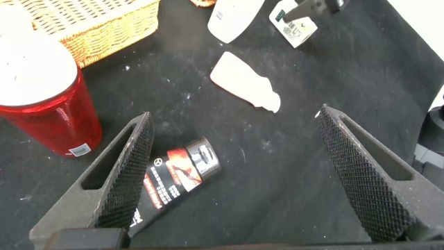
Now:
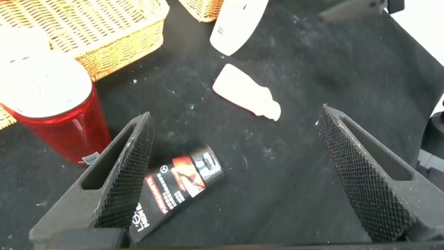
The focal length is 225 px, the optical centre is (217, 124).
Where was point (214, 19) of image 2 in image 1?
[213, 3]
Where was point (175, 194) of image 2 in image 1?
[170, 188]
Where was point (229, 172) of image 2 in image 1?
[227, 165]
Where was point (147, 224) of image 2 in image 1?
[140, 219]
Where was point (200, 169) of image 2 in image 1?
[196, 162]
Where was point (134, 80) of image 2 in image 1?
[127, 67]
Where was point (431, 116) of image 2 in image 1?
[429, 110]
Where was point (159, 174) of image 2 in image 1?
[153, 167]
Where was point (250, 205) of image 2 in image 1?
[247, 199]
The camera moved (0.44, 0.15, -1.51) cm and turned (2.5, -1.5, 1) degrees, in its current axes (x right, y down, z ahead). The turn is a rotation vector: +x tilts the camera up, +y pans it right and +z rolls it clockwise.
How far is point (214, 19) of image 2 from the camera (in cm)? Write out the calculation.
In image 1: (213, 3)
Lens distortion: small
Without the rotation = (213, 3) rotated by (-2.5, 1.5, -1) degrees = (217, 15)
Shift in y = 15 - 19 = -4 px, too small to triangulate
Estimated depth ~ 42.0 cm
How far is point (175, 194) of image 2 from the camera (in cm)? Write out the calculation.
In image 1: (170, 188)
Lens distortion: small
Without the rotation = (170, 188) rotated by (-2.5, 1.5, -1) degrees = (177, 199)
Shift in y = 199 - 194 = 5 px, too small to triangulate
Estimated depth ~ 25.8 cm
